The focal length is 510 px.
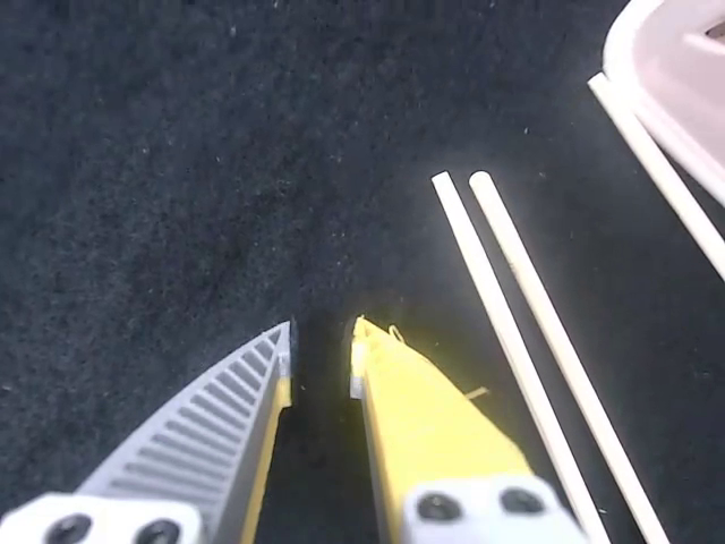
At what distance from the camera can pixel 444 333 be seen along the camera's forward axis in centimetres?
14.1

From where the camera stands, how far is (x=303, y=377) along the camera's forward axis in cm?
13.4

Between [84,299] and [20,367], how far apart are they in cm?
2.1

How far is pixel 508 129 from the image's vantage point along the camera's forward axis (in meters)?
0.14

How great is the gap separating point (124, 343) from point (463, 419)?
0.08 meters

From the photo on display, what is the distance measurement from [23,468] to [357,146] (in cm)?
11.4

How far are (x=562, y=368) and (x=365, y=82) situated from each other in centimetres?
9.6

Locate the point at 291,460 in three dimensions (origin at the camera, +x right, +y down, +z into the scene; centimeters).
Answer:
(-1.5, 5.0, 13.3)

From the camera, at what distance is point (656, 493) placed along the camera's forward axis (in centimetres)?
15.0

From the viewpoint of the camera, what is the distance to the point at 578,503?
0.14m

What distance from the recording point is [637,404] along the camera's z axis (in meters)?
0.15

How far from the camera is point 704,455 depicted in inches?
6.03

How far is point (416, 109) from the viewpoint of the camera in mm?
141

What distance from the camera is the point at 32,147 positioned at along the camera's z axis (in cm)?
12.5

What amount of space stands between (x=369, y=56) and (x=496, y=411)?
103 millimetres

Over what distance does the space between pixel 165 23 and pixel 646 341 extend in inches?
6.22

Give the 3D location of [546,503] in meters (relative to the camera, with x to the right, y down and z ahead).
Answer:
(0.028, 0.034, 0.074)

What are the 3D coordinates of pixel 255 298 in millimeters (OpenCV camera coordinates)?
(-24, 9, 133)
